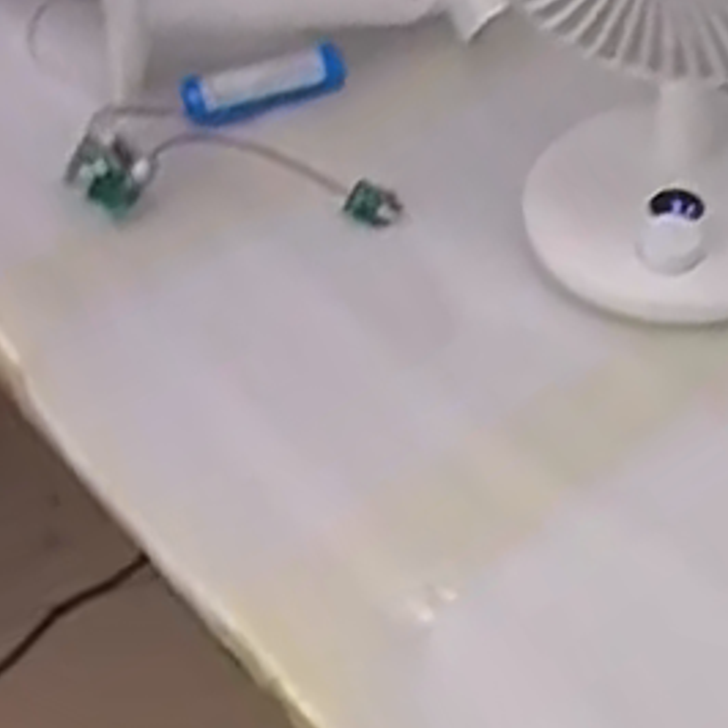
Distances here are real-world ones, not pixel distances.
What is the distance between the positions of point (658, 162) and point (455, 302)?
0.089 m

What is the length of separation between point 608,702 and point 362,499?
4.17 inches

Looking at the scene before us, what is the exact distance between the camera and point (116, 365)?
0.646m

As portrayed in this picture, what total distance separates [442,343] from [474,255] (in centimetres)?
4.1

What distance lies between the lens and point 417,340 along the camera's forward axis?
0.602 meters

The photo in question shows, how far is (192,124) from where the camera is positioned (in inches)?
26.77

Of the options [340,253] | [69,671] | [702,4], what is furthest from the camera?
[69,671]

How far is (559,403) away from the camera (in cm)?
56.8

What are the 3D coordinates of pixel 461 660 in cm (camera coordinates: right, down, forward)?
(2.9, 8.9, 51.1)

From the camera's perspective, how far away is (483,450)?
1.840 ft

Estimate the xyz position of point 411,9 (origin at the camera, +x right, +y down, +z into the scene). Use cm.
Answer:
(2.0, -14.6, 69.4)

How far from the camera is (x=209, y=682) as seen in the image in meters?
1.571

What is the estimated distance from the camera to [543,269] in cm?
60.3

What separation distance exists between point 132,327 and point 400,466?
0.142 metres

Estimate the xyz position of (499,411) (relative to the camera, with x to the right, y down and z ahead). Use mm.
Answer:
(46, 16, 572)

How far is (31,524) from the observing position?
1572 millimetres

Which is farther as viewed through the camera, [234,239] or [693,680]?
[234,239]

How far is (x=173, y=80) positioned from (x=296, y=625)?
0.831ft

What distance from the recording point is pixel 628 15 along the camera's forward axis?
51.5 cm

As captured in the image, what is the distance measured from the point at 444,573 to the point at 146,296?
19.3 cm

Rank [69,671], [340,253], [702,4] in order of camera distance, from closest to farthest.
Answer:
[702,4] < [340,253] < [69,671]

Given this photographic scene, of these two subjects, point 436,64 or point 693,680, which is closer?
point 693,680

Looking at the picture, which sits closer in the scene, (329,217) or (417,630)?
(417,630)
